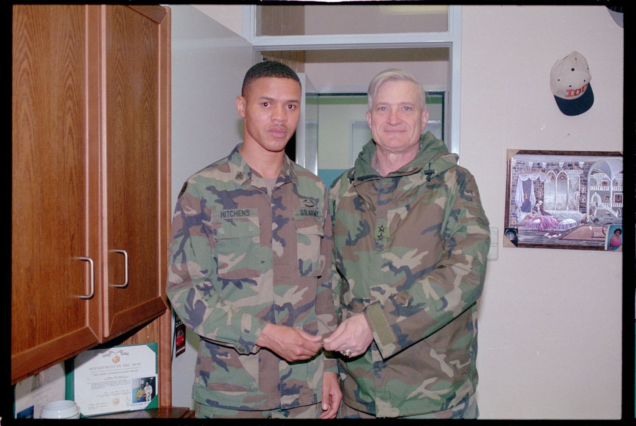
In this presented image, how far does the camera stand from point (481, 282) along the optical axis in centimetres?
140

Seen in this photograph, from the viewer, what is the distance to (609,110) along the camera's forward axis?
2.37 metres

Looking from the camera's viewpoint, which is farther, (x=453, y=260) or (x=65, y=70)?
(x=453, y=260)

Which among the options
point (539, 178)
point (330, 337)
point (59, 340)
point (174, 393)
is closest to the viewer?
point (59, 340)

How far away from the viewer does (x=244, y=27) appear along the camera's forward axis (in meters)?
2.59

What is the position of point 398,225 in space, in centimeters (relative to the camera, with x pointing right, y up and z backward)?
(25, -4, -148)

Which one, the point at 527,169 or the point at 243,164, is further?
the point at 527,169

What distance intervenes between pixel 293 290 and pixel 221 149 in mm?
931

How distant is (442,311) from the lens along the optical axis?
135 cm

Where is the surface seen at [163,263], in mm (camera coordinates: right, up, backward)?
(-501, -162, -1551)

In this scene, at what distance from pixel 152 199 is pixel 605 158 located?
2.14 m

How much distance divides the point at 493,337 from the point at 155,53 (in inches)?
79.3

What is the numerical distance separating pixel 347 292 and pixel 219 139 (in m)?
0.98

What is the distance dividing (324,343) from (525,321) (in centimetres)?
148

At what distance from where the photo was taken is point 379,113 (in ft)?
5.10

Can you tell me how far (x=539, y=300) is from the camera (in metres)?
2.39

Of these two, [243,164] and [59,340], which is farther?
[243,164]

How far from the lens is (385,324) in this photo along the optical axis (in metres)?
1.34

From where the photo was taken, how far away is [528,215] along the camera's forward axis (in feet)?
7.89

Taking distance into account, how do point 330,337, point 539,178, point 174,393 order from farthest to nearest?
1. point 539,178
2. point 174,393
3. point 330,337

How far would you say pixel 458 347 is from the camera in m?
1.48

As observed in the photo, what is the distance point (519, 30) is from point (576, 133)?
59 centimetres

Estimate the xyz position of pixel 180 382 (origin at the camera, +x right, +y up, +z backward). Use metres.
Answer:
(-0.54, -0.67, -1.88)
